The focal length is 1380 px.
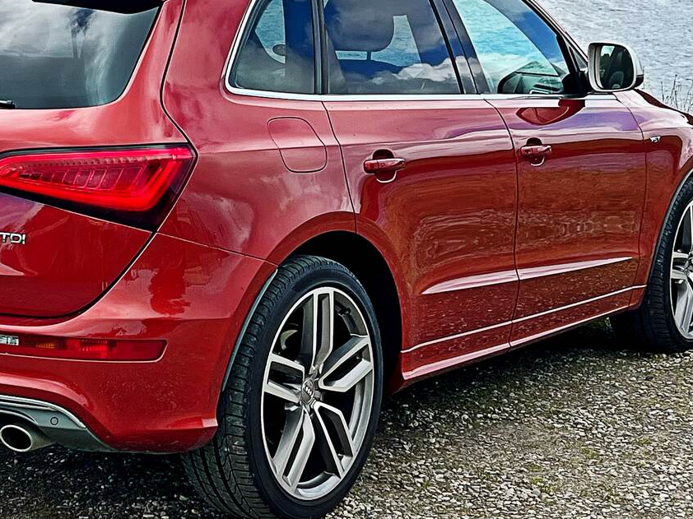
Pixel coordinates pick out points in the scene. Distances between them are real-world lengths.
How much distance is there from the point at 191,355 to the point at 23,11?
1057 mm

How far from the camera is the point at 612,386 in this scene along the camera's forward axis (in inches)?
234

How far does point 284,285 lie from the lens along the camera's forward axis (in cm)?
386

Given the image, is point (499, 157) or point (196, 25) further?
point (499, 157)

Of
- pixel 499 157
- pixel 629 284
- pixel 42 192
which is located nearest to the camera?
pixel 42 192

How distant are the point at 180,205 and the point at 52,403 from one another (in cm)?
60

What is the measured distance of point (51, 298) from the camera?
344 centimetres

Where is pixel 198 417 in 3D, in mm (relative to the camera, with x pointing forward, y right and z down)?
(3669, -393, 420)

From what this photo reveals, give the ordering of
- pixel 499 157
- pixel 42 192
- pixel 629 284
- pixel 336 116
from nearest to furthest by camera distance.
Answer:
pixel 42 192, pixel 336 116, pixel 499 157, pixel 629 284

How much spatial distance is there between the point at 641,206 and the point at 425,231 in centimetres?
176

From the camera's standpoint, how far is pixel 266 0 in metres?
4.03

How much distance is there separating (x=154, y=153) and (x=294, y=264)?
24.7 inches

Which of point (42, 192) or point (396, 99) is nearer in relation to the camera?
point (42, 192)

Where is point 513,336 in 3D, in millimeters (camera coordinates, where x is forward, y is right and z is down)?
(5231, 616, 284)

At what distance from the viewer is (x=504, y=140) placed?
4.90 metres

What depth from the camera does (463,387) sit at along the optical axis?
580 centimetres

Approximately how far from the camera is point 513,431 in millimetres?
5242

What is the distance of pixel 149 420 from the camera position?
3.57 metres

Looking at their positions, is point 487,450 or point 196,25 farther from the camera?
point 487,450

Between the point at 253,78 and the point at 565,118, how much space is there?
1.83 meters

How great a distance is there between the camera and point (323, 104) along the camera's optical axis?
4.10m

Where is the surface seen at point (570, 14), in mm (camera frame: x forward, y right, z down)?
(32607, 5214, -5741)

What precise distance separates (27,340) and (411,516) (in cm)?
146
